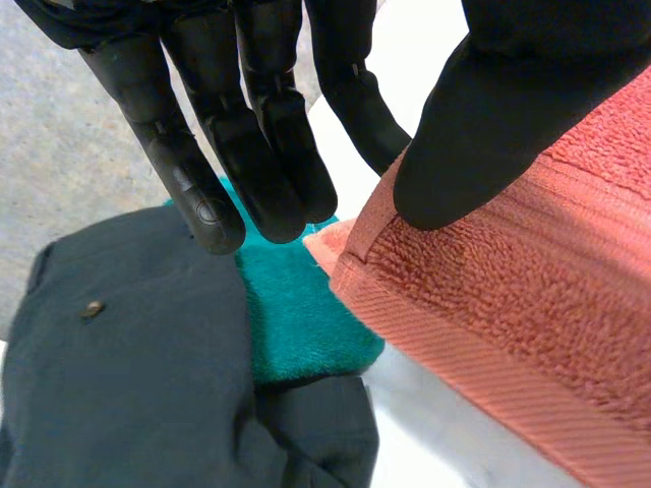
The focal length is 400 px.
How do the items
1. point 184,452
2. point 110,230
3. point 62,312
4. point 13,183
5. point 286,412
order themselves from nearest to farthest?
point 184,452 → point 286,412 → point 62,312 → point 110,230 → point 13,183

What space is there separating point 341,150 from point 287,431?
1.153 feet

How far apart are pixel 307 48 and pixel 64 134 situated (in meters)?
0.401

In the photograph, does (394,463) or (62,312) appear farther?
(62,312)

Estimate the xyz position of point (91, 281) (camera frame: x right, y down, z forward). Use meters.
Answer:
(-0.179, 0.026, 0.301)

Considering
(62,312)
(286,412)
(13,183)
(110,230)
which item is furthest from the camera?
(13,183)

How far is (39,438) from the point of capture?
0.206 m

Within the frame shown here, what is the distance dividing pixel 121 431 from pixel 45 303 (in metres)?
0.159

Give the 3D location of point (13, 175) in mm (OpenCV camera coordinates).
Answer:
(-424, -98, 537)

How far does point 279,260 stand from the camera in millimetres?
300

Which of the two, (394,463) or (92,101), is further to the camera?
(92,101)

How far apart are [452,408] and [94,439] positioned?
0.613 ft

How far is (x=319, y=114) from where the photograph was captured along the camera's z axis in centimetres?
64.3

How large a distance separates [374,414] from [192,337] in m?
0.115

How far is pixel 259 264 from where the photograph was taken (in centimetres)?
29.7

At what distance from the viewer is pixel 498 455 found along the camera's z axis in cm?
19.7

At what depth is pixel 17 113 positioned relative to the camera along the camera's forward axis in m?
0.524

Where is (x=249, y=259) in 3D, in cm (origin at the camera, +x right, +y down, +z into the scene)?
(-5.7, 0.9, 29.9)

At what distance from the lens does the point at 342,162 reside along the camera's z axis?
46.7 cm

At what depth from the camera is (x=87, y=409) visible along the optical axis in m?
0.210

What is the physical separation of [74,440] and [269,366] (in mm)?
105

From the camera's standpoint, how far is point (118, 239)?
330 mm

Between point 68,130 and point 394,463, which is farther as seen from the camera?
point 68,130
